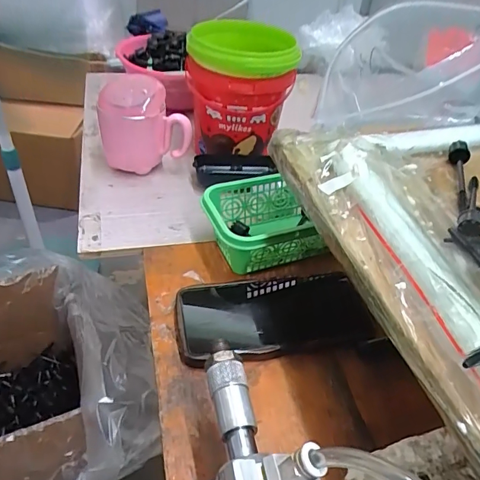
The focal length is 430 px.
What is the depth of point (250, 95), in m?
0.49
